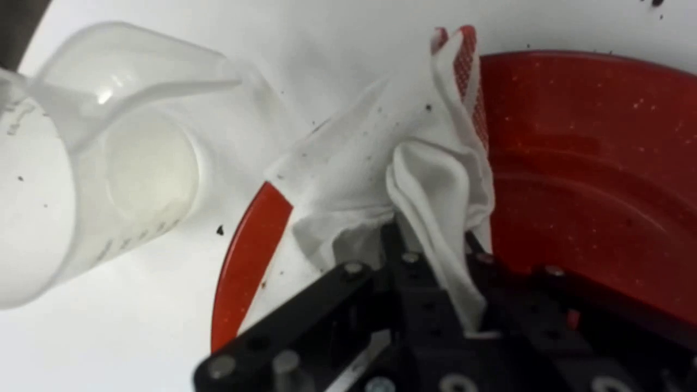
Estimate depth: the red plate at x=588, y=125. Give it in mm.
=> Depth: 149 millimetres.
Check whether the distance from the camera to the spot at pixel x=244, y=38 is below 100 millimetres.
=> no
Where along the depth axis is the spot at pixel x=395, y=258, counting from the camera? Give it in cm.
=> It's about 13.2 centimetres away.
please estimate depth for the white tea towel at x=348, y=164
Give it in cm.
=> Roughly 15.3 centimetres.
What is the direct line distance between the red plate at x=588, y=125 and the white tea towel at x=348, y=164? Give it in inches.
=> Looks like 3.6 inches.
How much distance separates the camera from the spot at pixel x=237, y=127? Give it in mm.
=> Estimated at 202 millimetres.
